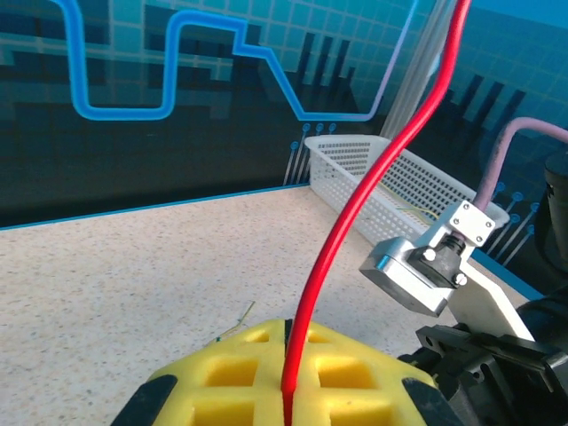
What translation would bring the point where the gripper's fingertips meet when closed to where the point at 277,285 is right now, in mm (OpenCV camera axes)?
(-11, 69, 399)

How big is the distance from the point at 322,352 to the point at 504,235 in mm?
753

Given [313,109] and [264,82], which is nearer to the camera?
[264,82]

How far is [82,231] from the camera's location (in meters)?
0.483

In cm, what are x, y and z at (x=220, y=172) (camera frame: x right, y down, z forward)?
(-11.7, -7.4, 64.0)

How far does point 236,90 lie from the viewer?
0.560 m

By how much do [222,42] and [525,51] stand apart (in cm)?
53.7

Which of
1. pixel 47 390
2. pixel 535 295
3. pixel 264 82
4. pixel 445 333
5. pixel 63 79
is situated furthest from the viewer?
pixel 535 295

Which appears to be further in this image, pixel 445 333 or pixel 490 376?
pixel 445 333

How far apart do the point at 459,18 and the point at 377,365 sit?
0.243 ft

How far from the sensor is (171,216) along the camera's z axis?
558mm

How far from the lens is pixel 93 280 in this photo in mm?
420

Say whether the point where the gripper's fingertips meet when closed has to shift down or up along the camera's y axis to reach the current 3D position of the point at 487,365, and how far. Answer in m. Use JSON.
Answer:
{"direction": "down", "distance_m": 0.036}

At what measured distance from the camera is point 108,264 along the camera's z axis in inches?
17.57

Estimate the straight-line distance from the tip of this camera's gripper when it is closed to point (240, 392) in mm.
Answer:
35

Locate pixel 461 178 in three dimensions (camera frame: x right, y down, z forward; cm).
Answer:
(38.3, -7.2, 73.9)

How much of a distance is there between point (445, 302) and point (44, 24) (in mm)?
476

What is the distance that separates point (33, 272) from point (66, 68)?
24.8 centimetres

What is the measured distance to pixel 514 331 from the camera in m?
0.165

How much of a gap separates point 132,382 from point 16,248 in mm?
245

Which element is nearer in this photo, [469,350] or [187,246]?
[469,350]

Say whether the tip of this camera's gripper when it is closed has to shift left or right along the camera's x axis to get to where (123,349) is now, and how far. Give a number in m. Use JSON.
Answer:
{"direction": "left", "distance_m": 0.170}

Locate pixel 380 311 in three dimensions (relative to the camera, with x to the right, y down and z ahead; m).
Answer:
(0.139, 0.143, 0.499)

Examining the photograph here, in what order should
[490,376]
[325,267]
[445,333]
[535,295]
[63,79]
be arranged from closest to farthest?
[325,267] → [490,376] → [445,333] → [63,79] → [535,295]

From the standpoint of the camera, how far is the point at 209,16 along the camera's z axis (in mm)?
473

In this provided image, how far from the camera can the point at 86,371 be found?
0.333 m

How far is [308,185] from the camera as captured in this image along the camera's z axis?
0.772 meters
